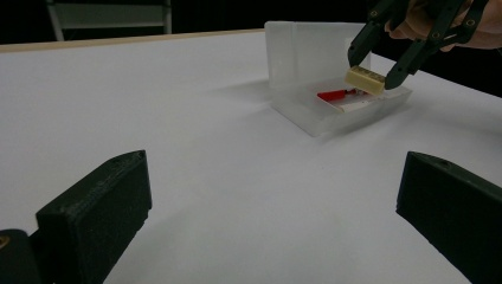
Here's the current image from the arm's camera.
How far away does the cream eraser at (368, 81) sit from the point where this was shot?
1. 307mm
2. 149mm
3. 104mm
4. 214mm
4

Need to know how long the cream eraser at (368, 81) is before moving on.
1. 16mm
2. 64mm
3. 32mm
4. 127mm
3

